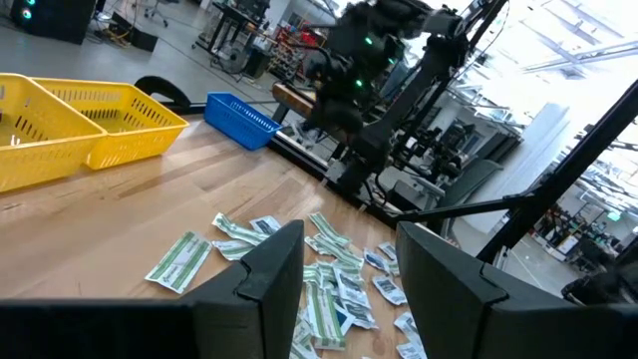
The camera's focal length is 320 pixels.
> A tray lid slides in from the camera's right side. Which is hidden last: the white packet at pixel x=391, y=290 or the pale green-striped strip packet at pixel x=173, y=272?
The pale green-striped strip packet.
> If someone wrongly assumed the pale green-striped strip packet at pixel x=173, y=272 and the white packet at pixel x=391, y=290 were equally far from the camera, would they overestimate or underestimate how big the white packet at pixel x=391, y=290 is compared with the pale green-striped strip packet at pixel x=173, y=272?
Underestimate.
